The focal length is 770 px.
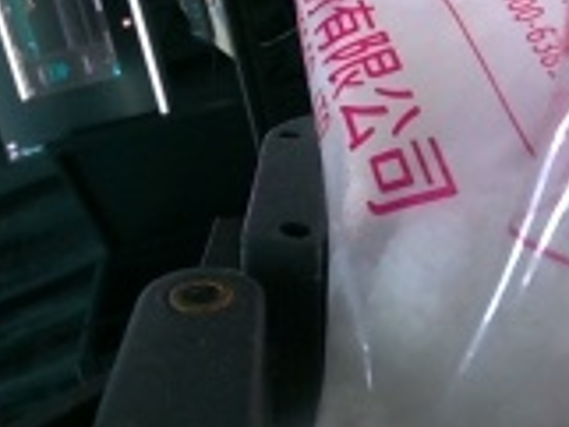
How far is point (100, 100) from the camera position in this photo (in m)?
1.786

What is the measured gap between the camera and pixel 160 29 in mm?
1784

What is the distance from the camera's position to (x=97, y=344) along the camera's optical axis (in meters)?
1.756

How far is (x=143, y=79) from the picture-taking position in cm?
178.2

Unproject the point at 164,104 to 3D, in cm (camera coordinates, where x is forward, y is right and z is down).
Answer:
(181.5, -27.4, -25.6)

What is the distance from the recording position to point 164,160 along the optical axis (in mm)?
1863

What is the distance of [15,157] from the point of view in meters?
1.815

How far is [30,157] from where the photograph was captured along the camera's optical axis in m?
1.818

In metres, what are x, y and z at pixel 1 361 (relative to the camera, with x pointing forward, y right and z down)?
(2.335, -0.813, 0.429)

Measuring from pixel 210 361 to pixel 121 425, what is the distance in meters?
0.010

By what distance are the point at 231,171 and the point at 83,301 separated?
0.707m

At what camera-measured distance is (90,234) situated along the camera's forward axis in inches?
88.90

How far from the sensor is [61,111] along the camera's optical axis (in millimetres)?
1786

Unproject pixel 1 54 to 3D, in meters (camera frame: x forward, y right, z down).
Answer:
(1.739, -0.615, -0.351)
